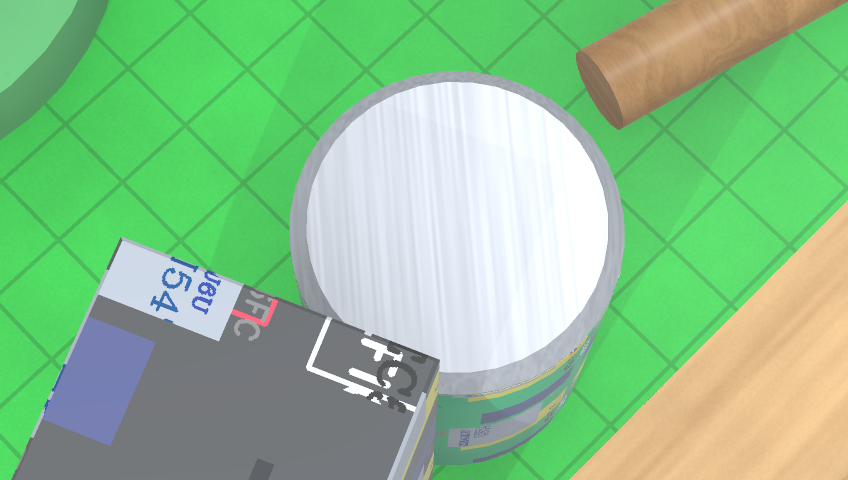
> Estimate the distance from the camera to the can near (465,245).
0.419 m.
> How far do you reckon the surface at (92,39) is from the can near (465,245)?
Close to 0.172 m.
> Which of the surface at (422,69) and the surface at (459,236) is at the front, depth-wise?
The surface at (459,236) is closer.
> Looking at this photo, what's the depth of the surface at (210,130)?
I'd say 0.541 m.
